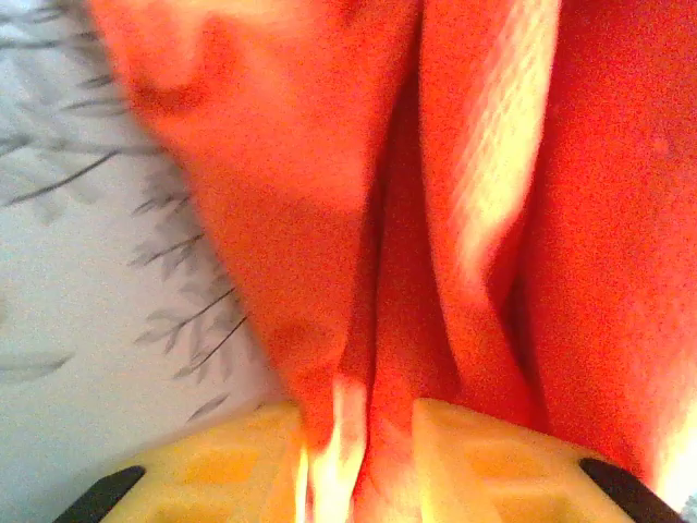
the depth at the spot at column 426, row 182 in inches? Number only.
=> 2.8
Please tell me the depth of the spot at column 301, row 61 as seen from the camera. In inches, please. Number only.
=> 2.6
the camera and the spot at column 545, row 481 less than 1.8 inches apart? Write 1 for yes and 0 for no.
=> 0
